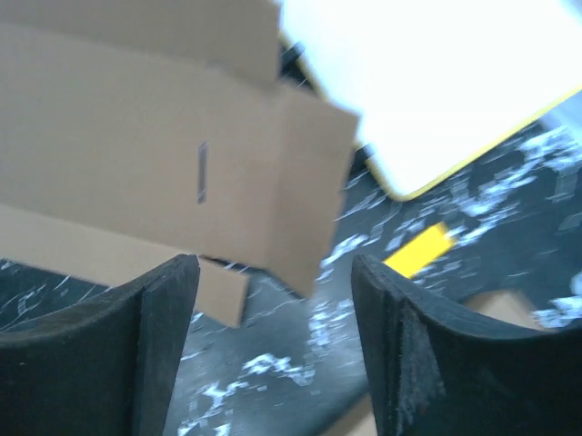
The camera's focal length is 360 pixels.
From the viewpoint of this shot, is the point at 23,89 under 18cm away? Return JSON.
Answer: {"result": false}
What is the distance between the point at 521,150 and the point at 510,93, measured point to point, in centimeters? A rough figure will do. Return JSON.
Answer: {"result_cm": 12}
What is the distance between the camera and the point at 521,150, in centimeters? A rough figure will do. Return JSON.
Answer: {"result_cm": 42}
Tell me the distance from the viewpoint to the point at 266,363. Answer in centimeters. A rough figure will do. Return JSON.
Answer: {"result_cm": 36}
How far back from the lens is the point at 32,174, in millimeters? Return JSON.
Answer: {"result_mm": 338}
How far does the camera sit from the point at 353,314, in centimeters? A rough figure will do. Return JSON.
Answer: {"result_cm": 37}
